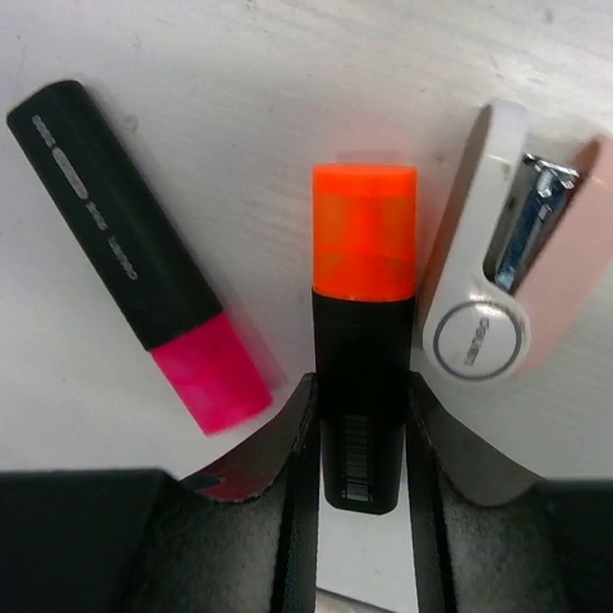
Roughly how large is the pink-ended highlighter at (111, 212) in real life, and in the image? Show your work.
Physical size ≈ 10.3 cm
Opposite edges: (37, 93), (242, 421)
Size in the image = √((242 − 37)² + (421 − 93)²) = 387 px
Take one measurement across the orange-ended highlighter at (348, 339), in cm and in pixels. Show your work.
Physical size ≈ 2.5 cm
Opposite edges: (314, 339), (410, 339)
Size in the image = 410 − 314 = 96 px
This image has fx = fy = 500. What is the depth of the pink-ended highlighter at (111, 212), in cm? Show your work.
Distance = focal length × physical size / size in the image = 500 × 10.3 / 387 = 13.3 cm
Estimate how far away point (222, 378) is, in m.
0.145
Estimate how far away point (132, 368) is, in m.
0.165
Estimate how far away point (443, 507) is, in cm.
6.4
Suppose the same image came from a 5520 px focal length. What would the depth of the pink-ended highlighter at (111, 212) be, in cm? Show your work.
Distance = focal length × physical size / size in the image = 5520 × 10.3 / 387 = 146.9 cm
